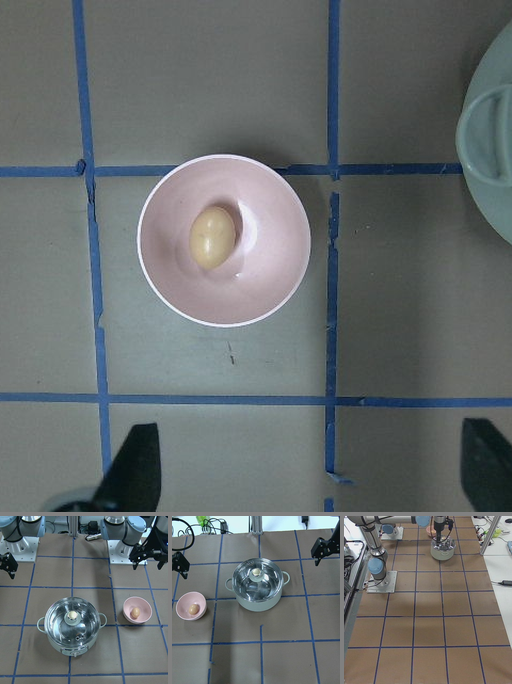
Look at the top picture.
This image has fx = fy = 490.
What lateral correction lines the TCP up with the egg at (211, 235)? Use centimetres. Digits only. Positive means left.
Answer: +6.7
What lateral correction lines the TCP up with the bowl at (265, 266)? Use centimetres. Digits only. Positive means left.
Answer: +1.7
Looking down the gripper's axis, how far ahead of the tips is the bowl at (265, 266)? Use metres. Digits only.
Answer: 0.313
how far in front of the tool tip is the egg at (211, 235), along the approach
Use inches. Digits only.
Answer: 11.5
